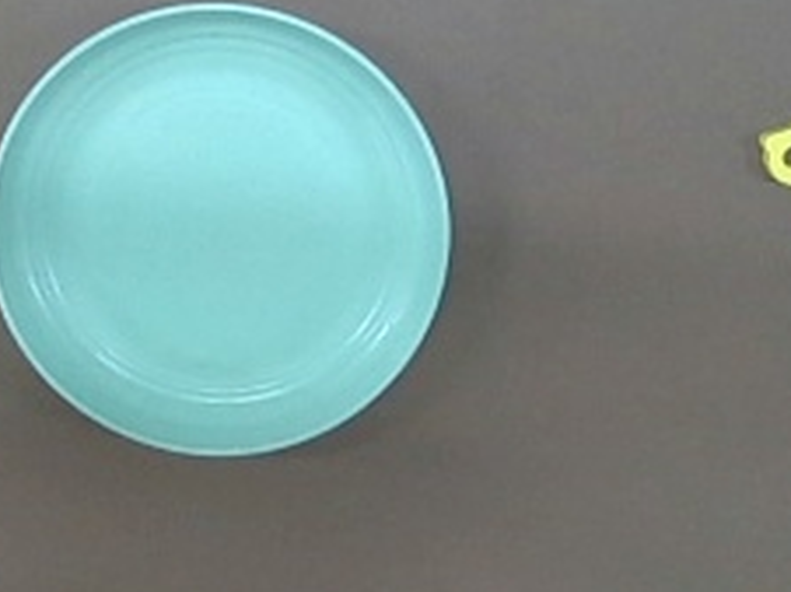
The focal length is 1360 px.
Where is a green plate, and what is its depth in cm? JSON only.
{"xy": [215, 194], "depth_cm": 59.6}
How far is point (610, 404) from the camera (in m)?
0.618
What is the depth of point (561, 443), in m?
0.623
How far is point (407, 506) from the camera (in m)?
0.634
